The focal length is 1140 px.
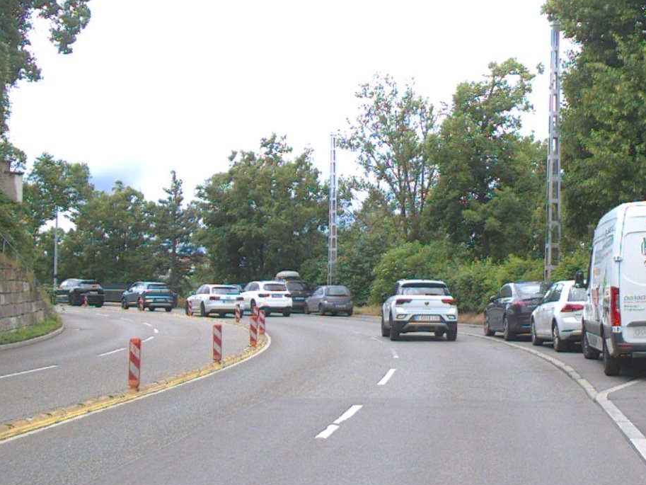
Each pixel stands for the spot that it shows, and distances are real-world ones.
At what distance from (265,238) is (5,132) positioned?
35116mm

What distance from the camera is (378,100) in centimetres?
6631

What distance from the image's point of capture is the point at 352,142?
228 feet

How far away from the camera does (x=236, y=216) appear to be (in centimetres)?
6717

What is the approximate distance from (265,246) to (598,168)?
134 ft

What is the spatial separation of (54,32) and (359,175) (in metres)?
41.3

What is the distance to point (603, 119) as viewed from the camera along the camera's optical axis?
1306 inches

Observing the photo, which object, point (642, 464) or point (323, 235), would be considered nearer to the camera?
point (642, 464)

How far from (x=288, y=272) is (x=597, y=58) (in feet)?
97.9

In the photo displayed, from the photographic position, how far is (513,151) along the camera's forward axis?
50843 mm

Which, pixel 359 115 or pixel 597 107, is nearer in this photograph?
pixel 597 107

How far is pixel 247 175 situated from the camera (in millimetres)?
67327

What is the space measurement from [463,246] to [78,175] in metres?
18.7

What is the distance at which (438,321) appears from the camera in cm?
2917

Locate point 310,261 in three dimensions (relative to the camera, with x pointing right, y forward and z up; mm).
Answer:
(-685, 62861, -1008)

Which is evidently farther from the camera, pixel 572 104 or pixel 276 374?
pixel 572 104

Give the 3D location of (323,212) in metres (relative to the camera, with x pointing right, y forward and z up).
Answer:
(0.08, 67.59, 1.65)

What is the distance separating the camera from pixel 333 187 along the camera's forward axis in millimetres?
61234

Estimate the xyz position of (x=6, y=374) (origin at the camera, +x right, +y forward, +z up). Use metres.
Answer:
(-5.29, 19.62, -2.13)

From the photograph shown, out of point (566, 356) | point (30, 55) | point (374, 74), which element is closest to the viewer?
point (566, 356)

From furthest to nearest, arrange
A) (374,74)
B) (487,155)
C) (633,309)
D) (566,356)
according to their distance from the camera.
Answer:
(374,74), (487,155), (566,356), (633,309)

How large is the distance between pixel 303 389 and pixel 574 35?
22667 mm

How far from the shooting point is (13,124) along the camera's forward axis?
33.3m
